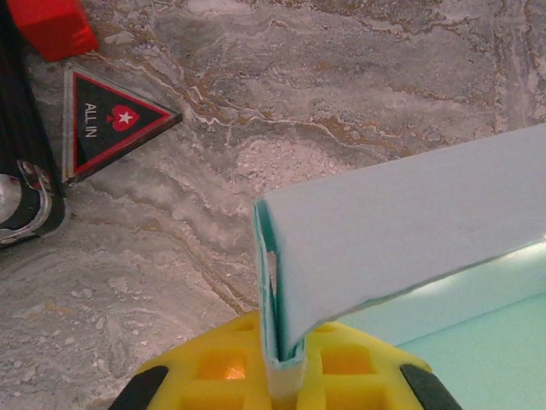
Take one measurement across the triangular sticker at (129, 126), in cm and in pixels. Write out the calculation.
Real size ≈ 5.3 cm
Edges: (64, 125), (167, 128)
Apparent size = sqrt((167 - 64)^2 + (128 - 125)^2) = 103 px
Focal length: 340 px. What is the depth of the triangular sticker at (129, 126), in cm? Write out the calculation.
Distance = focal length * real size / apparent size = 340 * 5.3 / 103 = 17.5 cm
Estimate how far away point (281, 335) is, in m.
0.068
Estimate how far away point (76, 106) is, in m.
0.180
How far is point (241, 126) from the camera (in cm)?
19.7
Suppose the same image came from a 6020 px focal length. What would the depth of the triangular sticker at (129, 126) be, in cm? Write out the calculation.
Distance = focal length * real size / apparent size = 6020 * 5.3 / 103 = 309.8 cm
